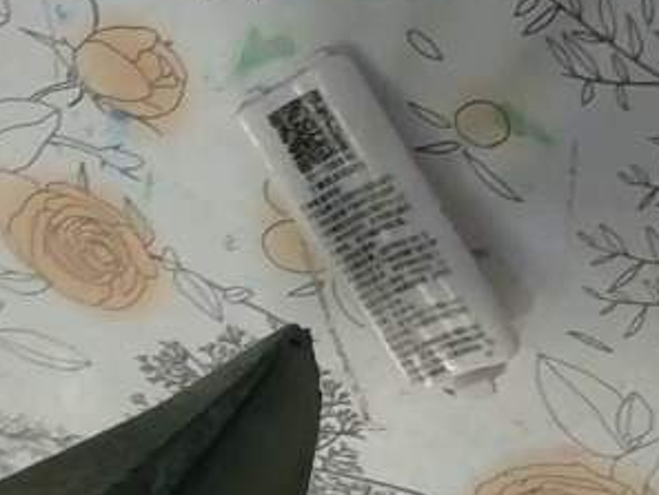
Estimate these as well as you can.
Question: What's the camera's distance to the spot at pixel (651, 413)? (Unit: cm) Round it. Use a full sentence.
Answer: From the viewpoint of this photo, the spot at pixel (651, 413) is 16 cm away.

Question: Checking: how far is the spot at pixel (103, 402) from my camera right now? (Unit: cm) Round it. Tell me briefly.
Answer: The spot at pixel (103, 402) sits 21 cm from the camera.

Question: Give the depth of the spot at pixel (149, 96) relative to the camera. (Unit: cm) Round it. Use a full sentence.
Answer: The camera is separated from the spot at pixel (149, 96) by 16 cm.

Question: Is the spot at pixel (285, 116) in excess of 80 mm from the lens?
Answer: yes

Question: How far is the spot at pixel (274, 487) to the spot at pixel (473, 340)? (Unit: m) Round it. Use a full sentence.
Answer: A straight line from the spot at pixel (274, 487) to the spot at pixel (473, 340) would be 0.04 m long.

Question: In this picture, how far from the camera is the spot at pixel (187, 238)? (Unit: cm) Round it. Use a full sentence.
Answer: The spot at pixel (187, 238) appears at a camera distance of 18 cm.

